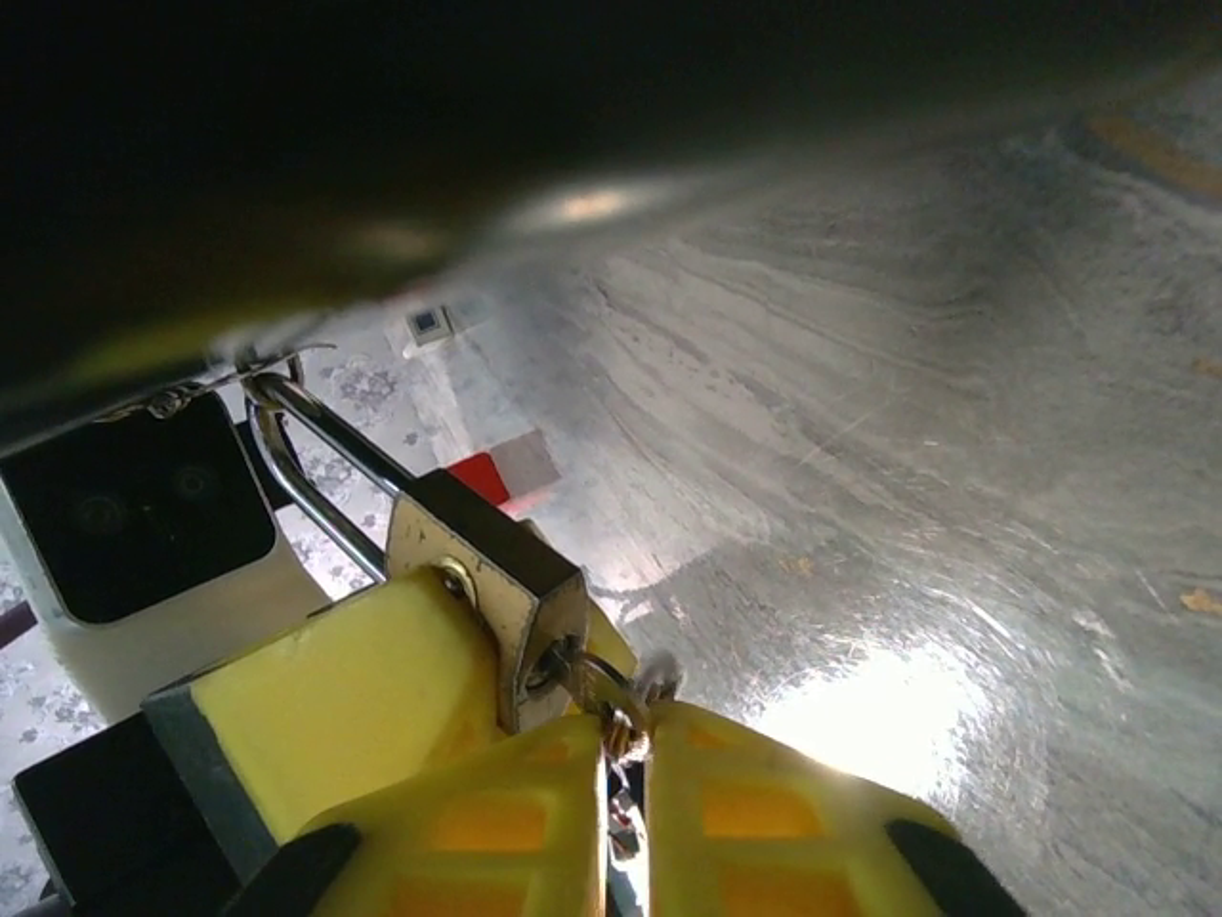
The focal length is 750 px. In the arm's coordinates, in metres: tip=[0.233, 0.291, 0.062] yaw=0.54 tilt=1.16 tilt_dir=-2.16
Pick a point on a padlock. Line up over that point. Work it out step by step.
Padlock: pixel (482, 570)
Going straight down, the gripper lands at: (904, 600)
Offset right in the picture ≈ -0.020 m
Offset up in the picture ≈ 0.018 m
Picture right, in the arm's axes = (cos(yaw), sin(yaw)) = (cos(0.54), sin(0.54)) = (0.858, 0.514)
Picture up, in the arm's axes = (-sin(yaw), cos(yaw)) = (-0.514, 0.858)
Move = offset right × picture right + offset up × picture up = -0.020 × (0.858, 0.514) + 0.018 × (-0.514, 0.858) = (-0.026, 0.005) m
New position = tip + move = (0.233, 0.291) + (-0.026, 0.005) = (0.207, 0.296) m
Distance to move = √((-0.026)² + 0.005²) = 0.026 m
Lined up before the move (within 0.02 m)? 0.026 ≥ 0.02, so no
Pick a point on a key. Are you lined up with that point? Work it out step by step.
Key: pixel (615, 717)
Going straight down, the gripper lands at: (904, 600)
Offset right in the picture ≈ 0.001 m
Offset up in the picture ≈ 0.010 m (measured parallel to the ground, though from here the point appears below the landing spot)
Picture right, in the arm's axes = (cos(yaw), sin(yaw)) = (cos(0.54), sin(0.54)) = (0.858, 0.514)
Picture up, in the arm's axes = (-sin(yaw), cos(yaw)) = (-0.514, 0.858)
Move = offset right × picture right + offset up × picture up = 0.001 × (0.858, 0.514) + 0.010 × (-0.514, 0.858) = (-0.004, 0.009) m
New position = tip + move = (0.233, 0.291) + (-0.004, 0.009) = (0.229, 0.300) m
Distance to move = √((-0.004)² + 0.009²) = 0.010 m
Lined up (within 0.02 m)? 0.010 < 0.02, so yes
